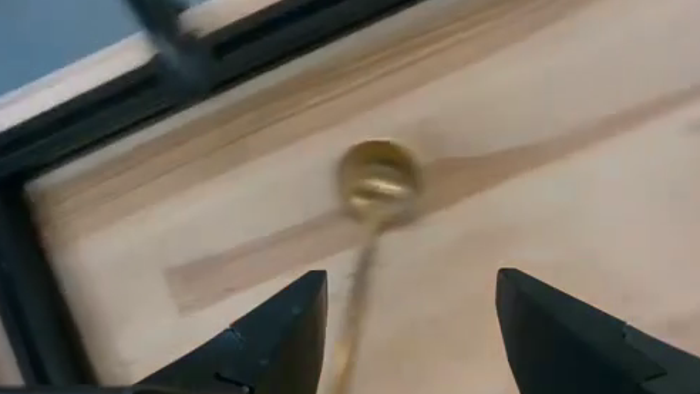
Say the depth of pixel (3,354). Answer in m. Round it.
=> 0.22 m
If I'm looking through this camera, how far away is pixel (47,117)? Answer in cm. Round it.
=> 22 cm
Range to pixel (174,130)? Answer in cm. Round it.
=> 23 cm
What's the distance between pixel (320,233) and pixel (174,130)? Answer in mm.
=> 89 mm
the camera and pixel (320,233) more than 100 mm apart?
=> yes
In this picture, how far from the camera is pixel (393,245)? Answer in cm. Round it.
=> 22 cm
